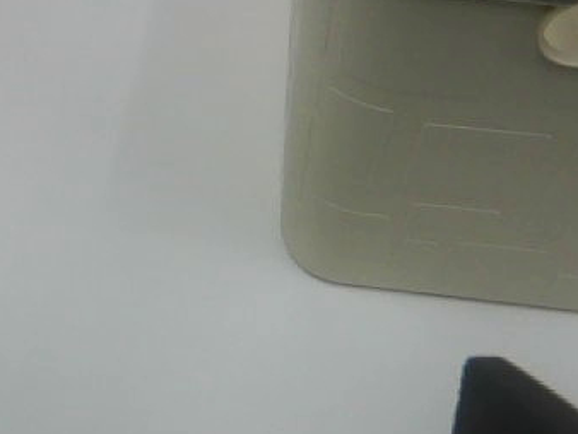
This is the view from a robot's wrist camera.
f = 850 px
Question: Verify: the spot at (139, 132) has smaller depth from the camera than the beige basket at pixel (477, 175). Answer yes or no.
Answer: no

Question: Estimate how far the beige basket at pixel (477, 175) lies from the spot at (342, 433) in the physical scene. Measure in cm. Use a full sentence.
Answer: A straight line from the spot at (342, 433) to the beige basket at pixel (477, 175) would be 12.9 centimetres long.

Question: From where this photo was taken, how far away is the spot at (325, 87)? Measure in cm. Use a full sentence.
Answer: Measured from the camera, the spot at (325, 87) is 32.6 centimetres away.

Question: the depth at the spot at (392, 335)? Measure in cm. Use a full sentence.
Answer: The distance from the camera to the spot at (392, 335) is 42.2 centimetres.

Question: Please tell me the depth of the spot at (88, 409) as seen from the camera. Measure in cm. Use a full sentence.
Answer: The distance between the lens and the spot at (88, 409) is 37.7 centimetres.

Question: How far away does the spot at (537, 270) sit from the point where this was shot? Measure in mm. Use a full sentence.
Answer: The spot at (537, 270) has a depth from the camera of 409 millimetres.

